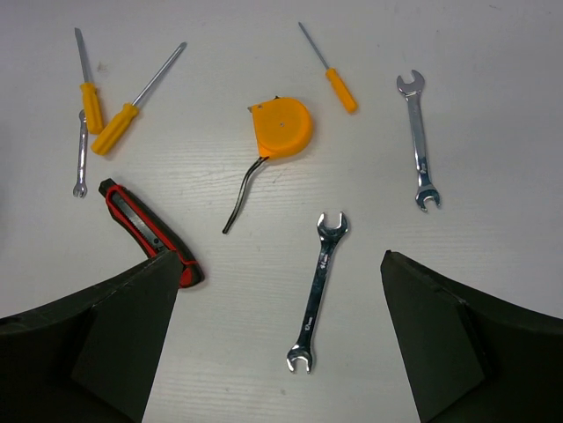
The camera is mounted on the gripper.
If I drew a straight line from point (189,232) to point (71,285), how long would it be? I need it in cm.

15.3

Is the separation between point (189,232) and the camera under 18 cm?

no

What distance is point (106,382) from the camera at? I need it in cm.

8.8

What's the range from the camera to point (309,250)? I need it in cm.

32.5

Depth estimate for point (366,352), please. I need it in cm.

29.8

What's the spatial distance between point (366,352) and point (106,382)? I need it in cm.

25.5

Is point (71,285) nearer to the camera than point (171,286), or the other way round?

point (171,286)

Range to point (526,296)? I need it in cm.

27.7

